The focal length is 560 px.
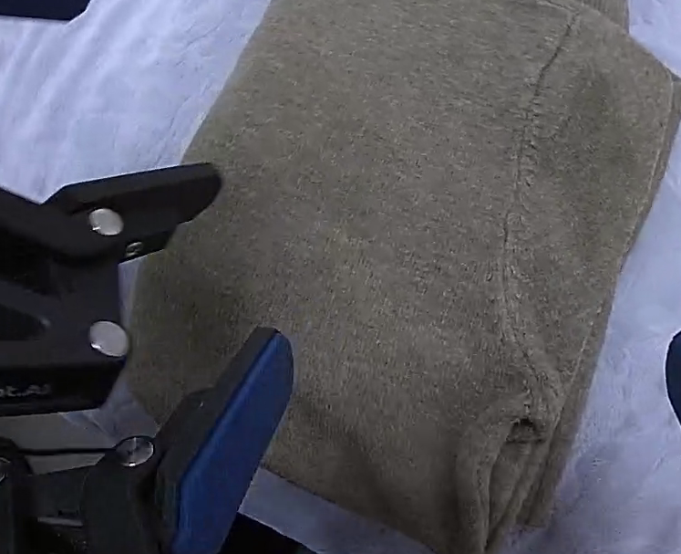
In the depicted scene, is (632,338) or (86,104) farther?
(86,104)

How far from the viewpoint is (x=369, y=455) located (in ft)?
0.738

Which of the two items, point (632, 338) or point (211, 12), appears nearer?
point (632, 338)

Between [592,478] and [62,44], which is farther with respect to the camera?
[62,44]

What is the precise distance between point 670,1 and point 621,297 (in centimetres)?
17.2

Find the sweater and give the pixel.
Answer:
[418, 204]

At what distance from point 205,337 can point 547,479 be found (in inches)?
6.30

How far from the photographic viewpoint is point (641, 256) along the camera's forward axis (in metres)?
0.237

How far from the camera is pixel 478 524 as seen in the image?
208 mm

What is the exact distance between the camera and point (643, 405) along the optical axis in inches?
9.08

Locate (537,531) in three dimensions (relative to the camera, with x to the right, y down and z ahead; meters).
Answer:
(0.086, 0.126, 0.240)

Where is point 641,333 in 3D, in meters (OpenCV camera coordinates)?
(0.137, 0.030, 0.234)

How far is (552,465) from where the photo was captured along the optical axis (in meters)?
0.223

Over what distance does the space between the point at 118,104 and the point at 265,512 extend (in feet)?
0.818

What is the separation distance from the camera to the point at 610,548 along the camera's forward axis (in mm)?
229

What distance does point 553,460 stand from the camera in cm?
22.3

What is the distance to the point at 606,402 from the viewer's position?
235mm

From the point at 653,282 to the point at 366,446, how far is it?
5.94 inches
